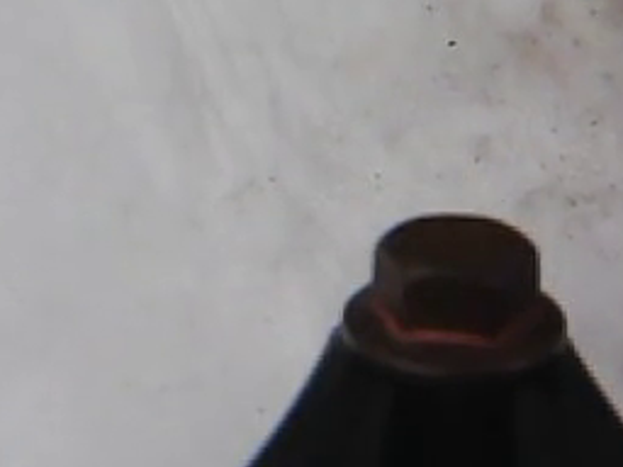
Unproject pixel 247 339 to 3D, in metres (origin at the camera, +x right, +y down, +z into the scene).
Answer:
(-0.017, 0.028, 0.333)

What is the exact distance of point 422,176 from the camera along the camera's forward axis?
0.34 m

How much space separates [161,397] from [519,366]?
0.24 metres

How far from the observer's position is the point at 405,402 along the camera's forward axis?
0.340 feet

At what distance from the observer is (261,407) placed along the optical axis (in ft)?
1.08

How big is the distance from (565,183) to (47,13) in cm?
16.3

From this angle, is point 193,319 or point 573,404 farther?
point 193,319

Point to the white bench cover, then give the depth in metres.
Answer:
[13,25], 0.366 metres

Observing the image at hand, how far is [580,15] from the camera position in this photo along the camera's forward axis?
1.150 feet

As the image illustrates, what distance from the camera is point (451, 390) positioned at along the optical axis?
0.335ft

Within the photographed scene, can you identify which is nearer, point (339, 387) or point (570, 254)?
point (339, 387)

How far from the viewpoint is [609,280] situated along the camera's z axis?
328 millimetres

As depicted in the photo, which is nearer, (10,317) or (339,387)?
(339,387)

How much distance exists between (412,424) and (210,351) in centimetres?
23.2

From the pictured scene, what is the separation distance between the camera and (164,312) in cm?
33.8

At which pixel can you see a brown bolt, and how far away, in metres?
(453, 295), 0.107 metres

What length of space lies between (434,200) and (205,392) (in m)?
0.08

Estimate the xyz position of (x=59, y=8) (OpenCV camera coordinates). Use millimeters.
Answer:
(-76, -68, 367)

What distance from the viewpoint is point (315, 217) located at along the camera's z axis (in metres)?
0.34
